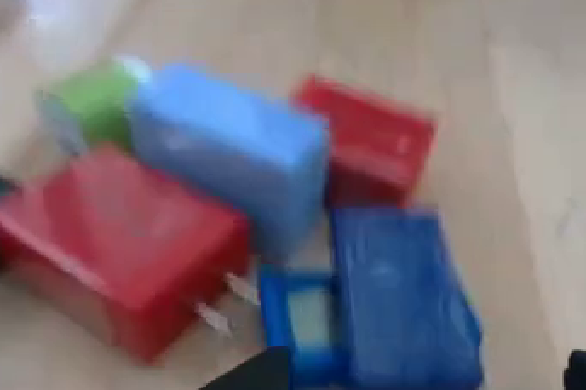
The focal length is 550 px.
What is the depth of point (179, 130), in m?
0.162
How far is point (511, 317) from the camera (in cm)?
19.0
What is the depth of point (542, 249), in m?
0.215
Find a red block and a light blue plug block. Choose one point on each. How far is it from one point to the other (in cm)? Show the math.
Red block: pixel (121, 244), depth ~ 14.9 cm
Light blue plug block: pixel (220, 135), depth ~ 16.0 cm
Difference in the image plane ~ 4.0 cm
Depth difference = 16.0 - 14.9 = 1.1 cm
Distance = sqrt(difference in the image plane**2 + depth difference**2) = sqrt(4.0**2 + 1.1**2) = 4.1 cm
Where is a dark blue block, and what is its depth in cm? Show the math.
Location: (409, 322)
Edges: (339, 311), (468, 300)
Size in pixels = sqrt((468 - 339)**2 + (311 - 300)**2) = 129 px
Actual size ~ 3.6 cm
Distance = focal length * actual size / size in pixels = 550 * 3.6 / 129 = 15.3 cm
